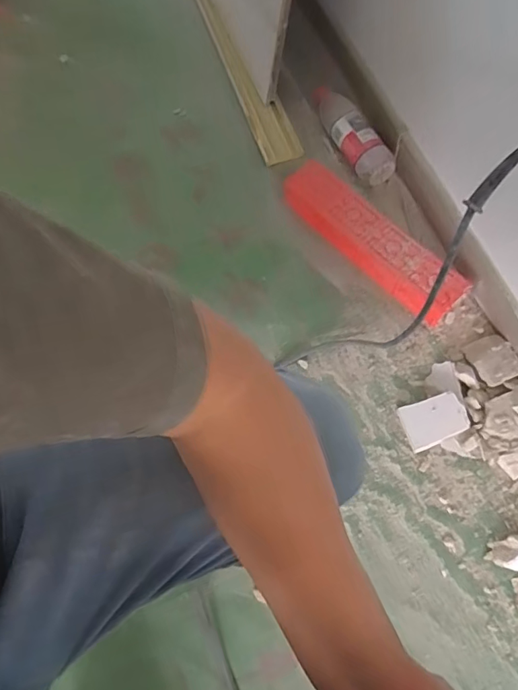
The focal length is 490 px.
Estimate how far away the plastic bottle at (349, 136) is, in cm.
87.4
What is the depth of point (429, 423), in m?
0.717
